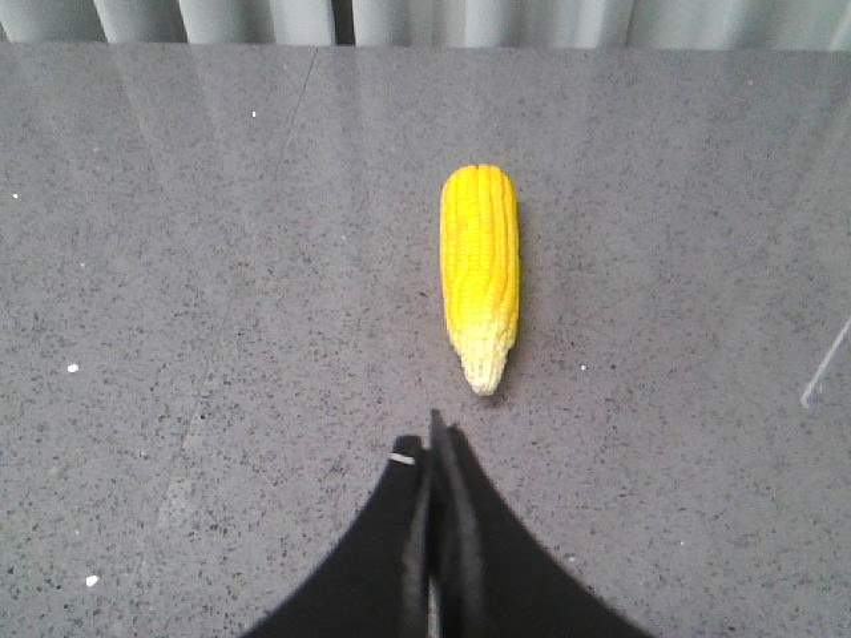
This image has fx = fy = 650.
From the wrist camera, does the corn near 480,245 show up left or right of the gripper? Right
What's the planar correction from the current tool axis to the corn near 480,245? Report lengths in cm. Right by 3.0 centimetres, down by 3.3 centimetres
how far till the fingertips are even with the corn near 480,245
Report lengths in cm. 28.0 centimetres
